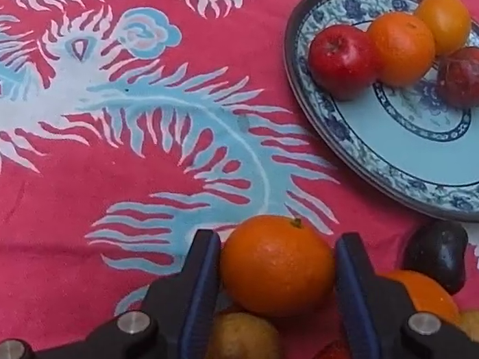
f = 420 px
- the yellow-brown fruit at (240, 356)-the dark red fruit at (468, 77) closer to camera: the yellow-brown fruit
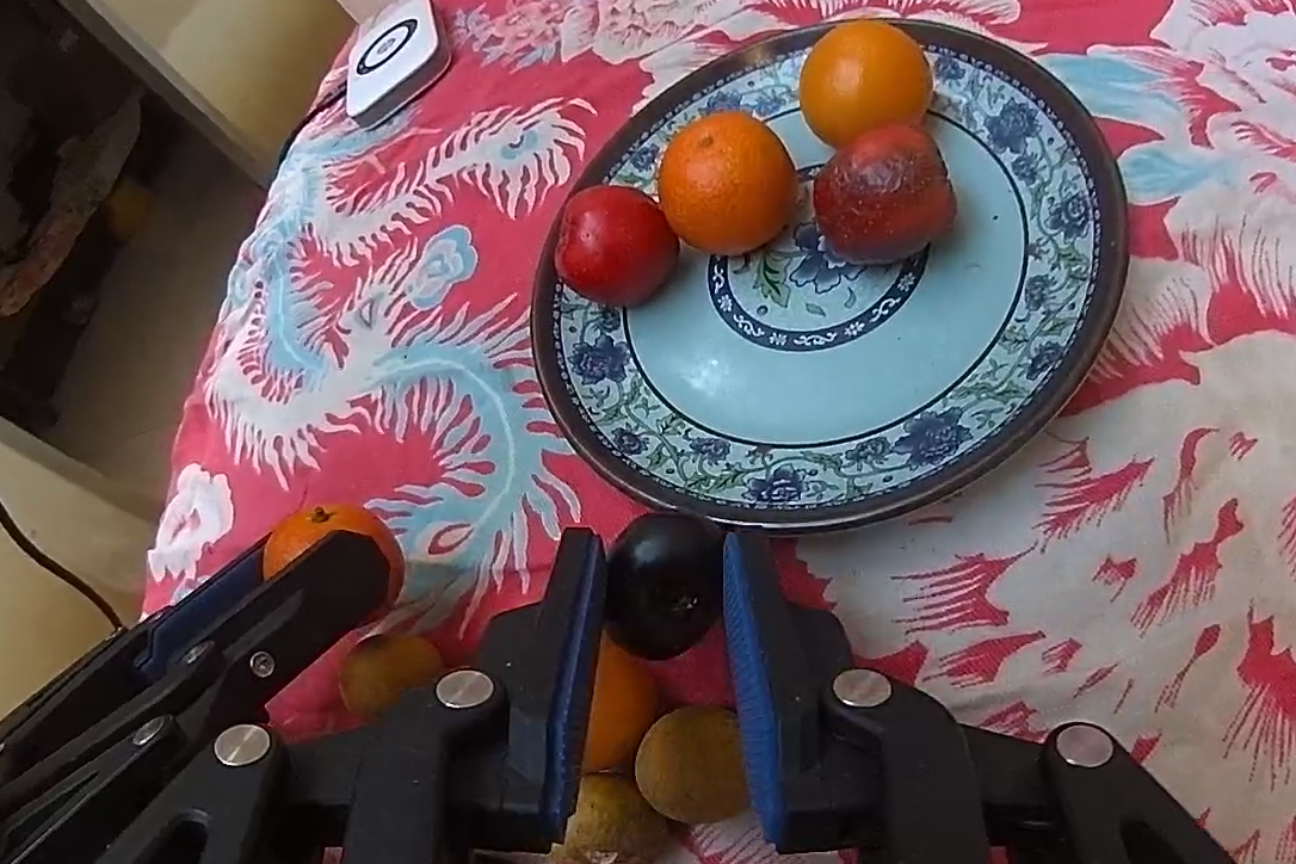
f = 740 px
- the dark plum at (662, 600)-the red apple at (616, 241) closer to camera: the dark plum
